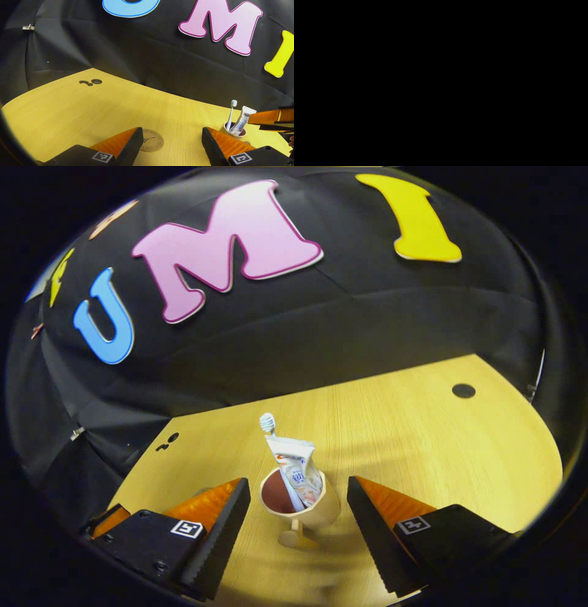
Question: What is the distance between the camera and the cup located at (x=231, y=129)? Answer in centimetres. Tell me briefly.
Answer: Around 23.9 centimetres.

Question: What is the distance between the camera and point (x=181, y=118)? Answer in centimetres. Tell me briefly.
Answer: Around 41.7 centimetres.

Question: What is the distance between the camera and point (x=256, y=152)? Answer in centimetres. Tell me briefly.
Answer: Around 5.1 centimetres.

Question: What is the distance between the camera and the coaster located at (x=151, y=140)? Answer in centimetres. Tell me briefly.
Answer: Around 29.4 centimetres.

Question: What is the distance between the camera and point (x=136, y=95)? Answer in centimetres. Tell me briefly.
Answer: Around 52.0 centimetres.

